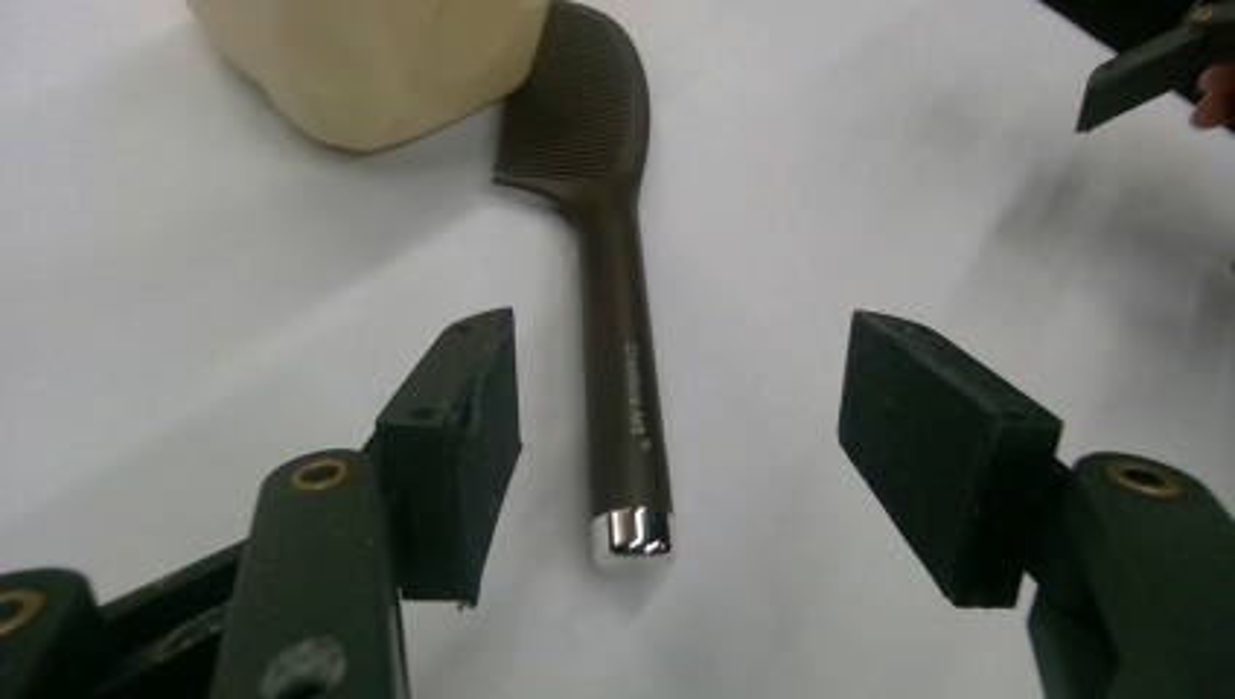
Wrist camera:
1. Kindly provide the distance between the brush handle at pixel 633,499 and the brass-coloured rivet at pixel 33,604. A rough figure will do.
4 inches
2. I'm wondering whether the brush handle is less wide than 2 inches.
Yes
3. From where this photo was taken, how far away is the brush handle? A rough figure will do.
5 inches
